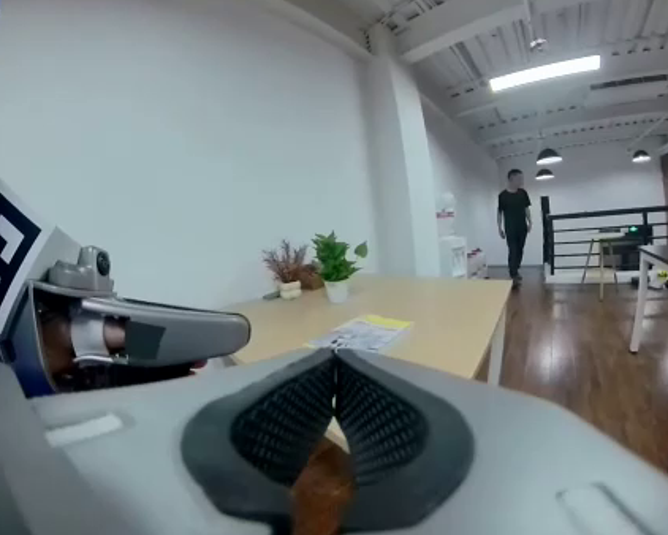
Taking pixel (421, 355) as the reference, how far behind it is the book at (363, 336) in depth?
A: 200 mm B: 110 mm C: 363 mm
B
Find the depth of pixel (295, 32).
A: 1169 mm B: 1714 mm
A
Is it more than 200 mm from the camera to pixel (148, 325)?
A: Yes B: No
B
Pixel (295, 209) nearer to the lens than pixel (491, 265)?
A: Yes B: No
A
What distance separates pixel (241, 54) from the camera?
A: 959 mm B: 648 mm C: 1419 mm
A
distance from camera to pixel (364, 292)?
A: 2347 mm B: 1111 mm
B
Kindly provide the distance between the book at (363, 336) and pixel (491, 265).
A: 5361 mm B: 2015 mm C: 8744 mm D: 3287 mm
A
